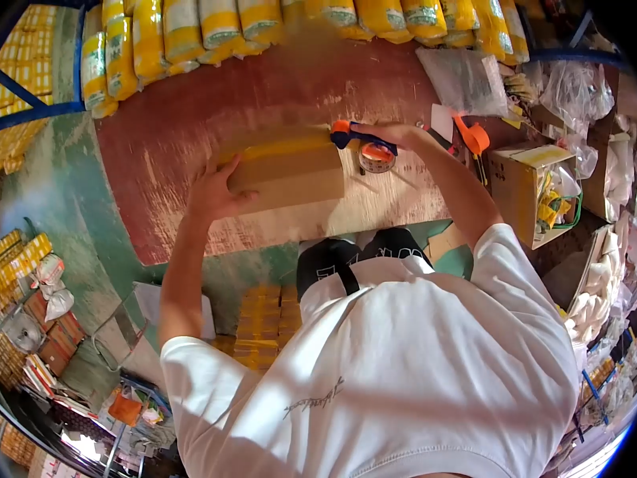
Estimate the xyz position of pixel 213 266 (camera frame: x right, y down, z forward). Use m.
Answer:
(-0.766, 0.201, 1.671)

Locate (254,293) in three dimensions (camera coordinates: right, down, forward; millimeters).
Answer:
(-458, 391, 1683)

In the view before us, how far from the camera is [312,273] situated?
649 millimetres

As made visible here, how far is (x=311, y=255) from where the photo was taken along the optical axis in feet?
2.38

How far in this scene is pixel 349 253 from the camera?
66.4 centimetres

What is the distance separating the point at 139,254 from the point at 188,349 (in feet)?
2.21

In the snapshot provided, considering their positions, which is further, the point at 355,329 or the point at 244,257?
the point at 244,257

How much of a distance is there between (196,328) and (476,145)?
82.0 cm

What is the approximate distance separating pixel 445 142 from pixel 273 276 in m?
1.35

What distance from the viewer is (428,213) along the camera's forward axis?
2.339ft

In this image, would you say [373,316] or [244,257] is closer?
[373,316]

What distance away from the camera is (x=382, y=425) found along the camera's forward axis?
169 millimetres

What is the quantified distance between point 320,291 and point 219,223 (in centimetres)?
38.3

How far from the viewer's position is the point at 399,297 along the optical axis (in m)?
0.35

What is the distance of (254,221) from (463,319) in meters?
0.60

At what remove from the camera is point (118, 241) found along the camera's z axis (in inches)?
60.35

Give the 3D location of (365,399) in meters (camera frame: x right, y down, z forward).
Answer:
(0.050, 0.161, 0.206)

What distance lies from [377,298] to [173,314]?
0.34 m

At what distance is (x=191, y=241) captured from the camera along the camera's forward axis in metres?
0.39

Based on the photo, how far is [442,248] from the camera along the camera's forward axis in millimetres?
1521
